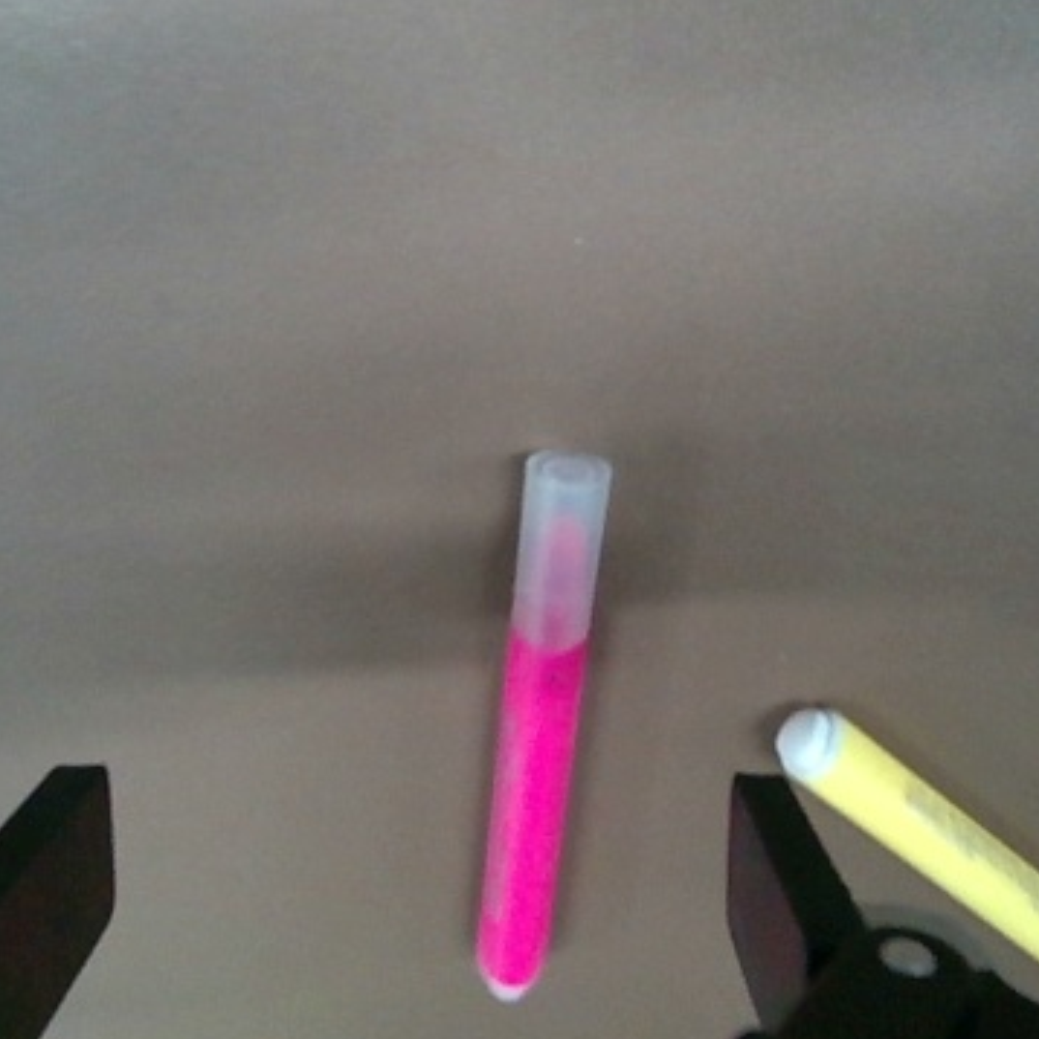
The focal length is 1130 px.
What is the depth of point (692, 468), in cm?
20.9
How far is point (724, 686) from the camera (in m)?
0.228
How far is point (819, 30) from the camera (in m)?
0.177
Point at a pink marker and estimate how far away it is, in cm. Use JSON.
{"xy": [541, 729], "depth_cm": 22.5}
